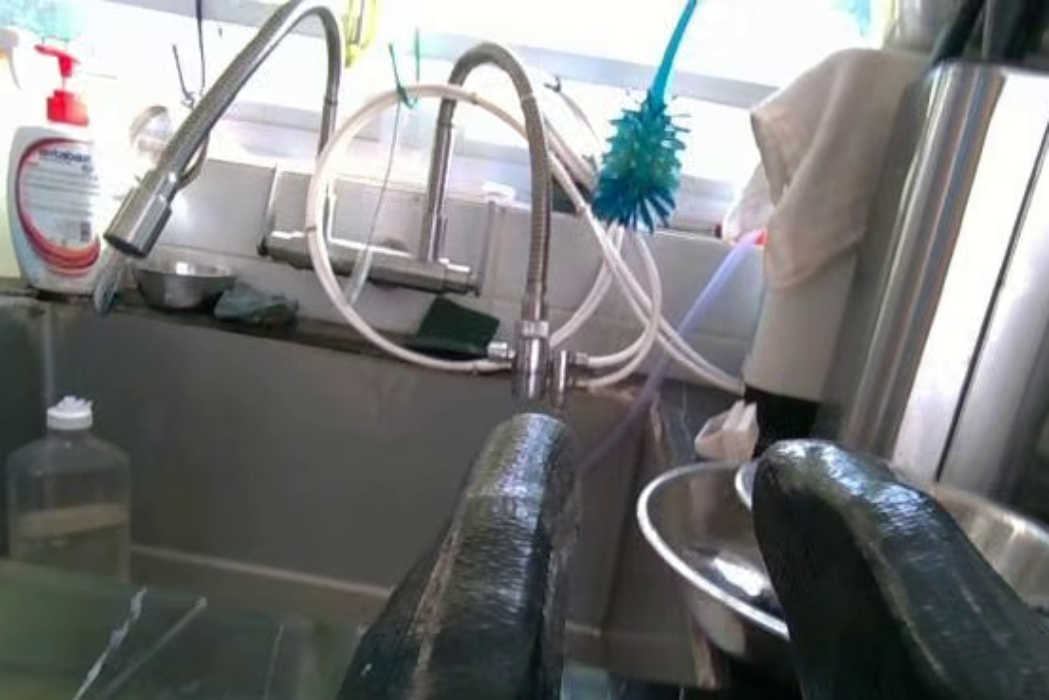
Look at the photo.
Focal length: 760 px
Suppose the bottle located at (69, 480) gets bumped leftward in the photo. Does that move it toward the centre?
No
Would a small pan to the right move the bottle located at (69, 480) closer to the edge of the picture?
Yes
